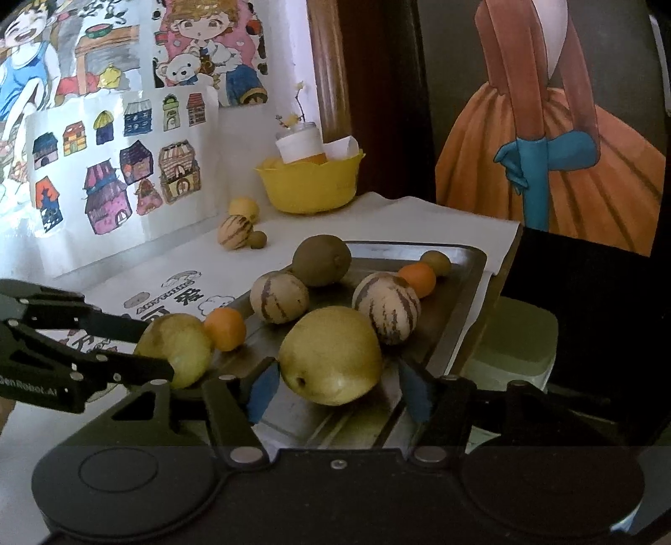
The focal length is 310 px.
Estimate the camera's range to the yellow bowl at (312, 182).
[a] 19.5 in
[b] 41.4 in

[a] 19.5 in

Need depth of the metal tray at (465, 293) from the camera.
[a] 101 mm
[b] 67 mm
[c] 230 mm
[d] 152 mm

[c] 230 mm

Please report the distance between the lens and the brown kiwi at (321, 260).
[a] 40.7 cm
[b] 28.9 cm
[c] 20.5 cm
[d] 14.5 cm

[b] 28.9 cm

